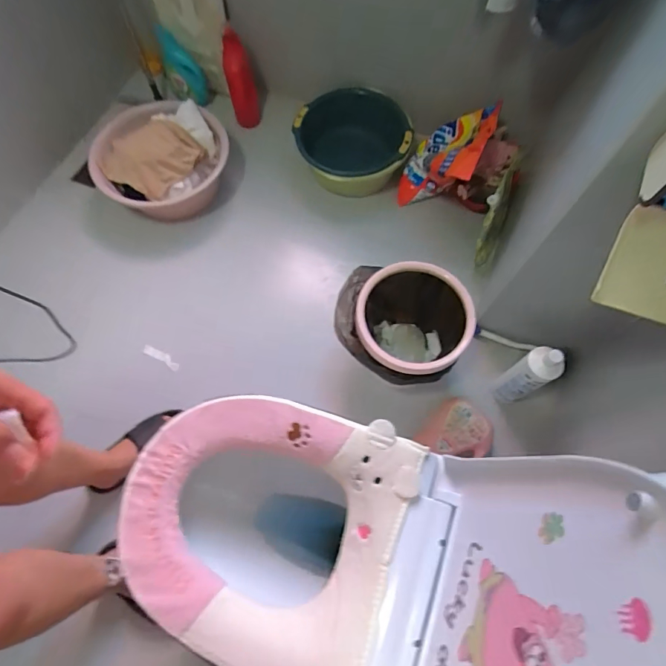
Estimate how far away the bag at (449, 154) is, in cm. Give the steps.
Edge pixels: (398, 204), (501, 104)
Actual size ≈ 42.9 cm
Size in the image = √((501 - 398)² + (204 - 104)²) = 144 px
Focal length ≈ 420 px
Distance from the camera = focal length · actual size / size in the image = 420 · 42.9 / 144 = 125.1 cm
